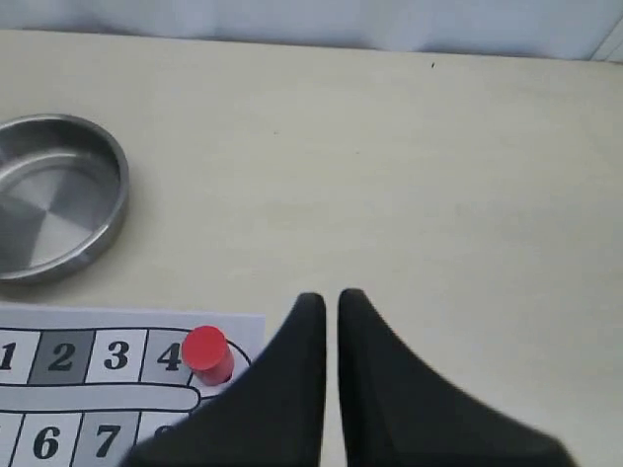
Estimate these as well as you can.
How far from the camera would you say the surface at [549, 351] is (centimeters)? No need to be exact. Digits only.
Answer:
44
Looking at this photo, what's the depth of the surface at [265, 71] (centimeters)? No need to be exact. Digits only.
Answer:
59
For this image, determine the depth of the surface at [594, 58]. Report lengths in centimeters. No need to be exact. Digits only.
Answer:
61
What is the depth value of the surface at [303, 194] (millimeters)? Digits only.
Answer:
508
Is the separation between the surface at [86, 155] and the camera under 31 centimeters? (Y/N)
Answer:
N
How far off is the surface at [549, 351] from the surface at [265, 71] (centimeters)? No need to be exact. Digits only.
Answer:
43
